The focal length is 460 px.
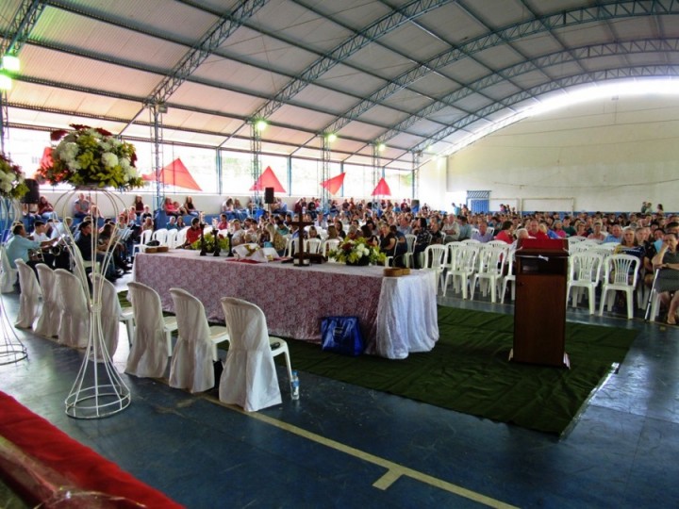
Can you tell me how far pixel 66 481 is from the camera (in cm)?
65

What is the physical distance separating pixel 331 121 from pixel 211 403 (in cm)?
1766

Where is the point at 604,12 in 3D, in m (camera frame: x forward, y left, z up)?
(13.84, -7.88, 7.21)

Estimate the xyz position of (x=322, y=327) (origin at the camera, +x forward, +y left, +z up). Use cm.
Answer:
(482, 17, -76)

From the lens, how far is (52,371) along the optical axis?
435 cm

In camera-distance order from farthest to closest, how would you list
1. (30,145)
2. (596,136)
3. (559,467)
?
(596,136) > (30,145) > (559,467)

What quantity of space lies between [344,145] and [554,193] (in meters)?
10.7

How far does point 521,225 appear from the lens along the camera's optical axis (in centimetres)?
1009

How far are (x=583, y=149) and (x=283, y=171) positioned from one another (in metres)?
14.3

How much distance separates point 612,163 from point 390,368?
21632 millimetres

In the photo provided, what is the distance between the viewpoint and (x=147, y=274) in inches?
265

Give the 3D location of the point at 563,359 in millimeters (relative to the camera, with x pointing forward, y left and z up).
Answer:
(4223, -2035, -955)

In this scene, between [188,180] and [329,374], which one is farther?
[188,180]

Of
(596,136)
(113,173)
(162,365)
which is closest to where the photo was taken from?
(113,173)

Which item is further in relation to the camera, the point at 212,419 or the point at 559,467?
the point at 212,419

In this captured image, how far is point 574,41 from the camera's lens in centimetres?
1647

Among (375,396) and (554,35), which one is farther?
(554,35)

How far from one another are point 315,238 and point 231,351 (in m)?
5.39

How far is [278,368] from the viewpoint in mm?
4359

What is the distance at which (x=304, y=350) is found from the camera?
15.9 ft

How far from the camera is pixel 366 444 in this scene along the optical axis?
9.64 feet

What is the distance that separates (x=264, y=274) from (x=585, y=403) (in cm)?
338

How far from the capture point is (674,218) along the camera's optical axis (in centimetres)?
750
